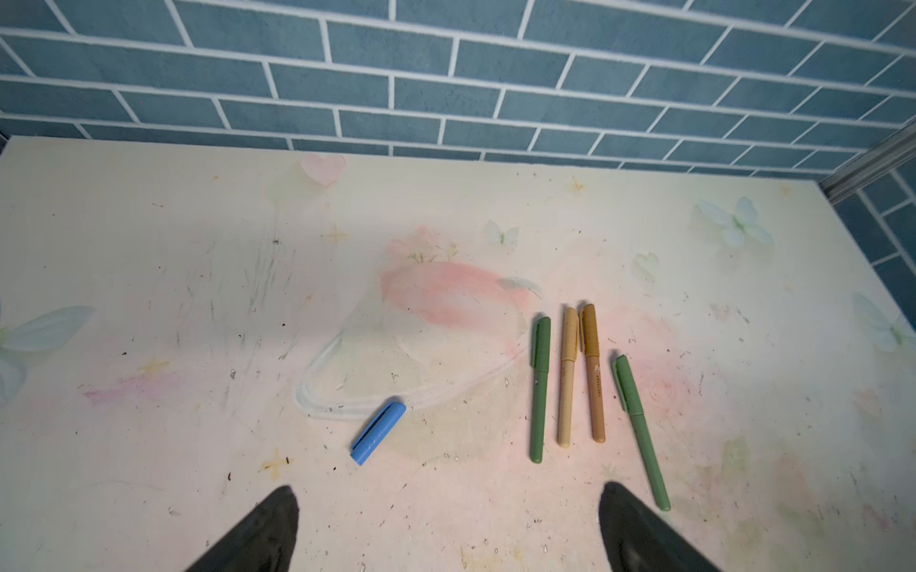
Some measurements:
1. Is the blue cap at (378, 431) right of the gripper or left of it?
Left
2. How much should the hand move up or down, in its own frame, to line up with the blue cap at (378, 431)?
Down: 0.124 metres
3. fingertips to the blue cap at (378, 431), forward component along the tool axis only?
Roughly 0.146 metres
